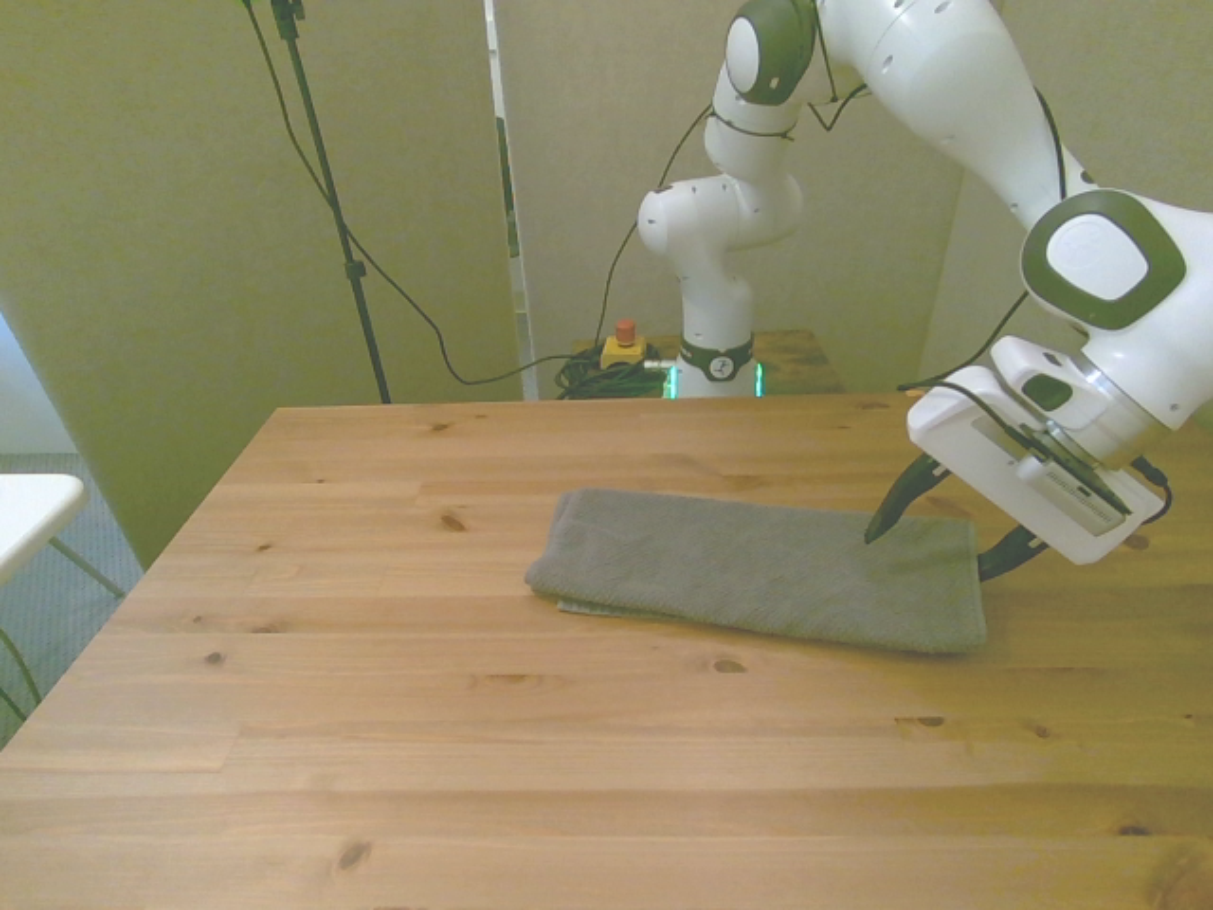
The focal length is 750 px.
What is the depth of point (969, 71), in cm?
61.6
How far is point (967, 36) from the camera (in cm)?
60.8
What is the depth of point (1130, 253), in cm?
51.2
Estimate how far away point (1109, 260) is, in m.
0.520
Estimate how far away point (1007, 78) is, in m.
0.622
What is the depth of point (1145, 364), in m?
0.516
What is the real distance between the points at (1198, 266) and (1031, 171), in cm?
21.1
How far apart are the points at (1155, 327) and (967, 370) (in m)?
0.120
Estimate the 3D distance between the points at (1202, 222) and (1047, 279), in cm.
9.5
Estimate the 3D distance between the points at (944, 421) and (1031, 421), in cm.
5.9
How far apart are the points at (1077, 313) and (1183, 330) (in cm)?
6.5
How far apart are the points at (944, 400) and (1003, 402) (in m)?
0.040
